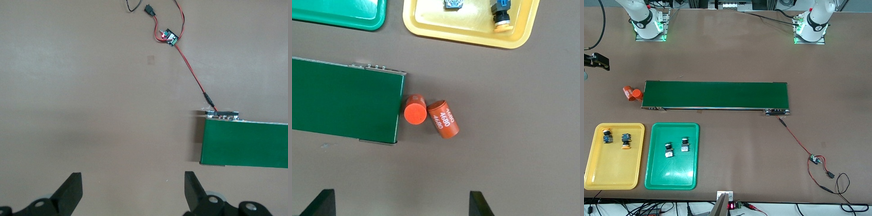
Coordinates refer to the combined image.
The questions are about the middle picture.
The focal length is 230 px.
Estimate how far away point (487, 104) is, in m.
0.542
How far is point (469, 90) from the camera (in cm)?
53.3
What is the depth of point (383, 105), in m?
0.474
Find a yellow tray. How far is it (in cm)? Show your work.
Location: (424, 30)
Endpoints: (403, 9), (537, 9)
Span in the image = 537 − 403 = 134 px
Actual span ≈ 26.8 cm
Depth = focal length × actual span ÷ span in the image = 230 × 26.8 ÷ 134 = 46.0 cm
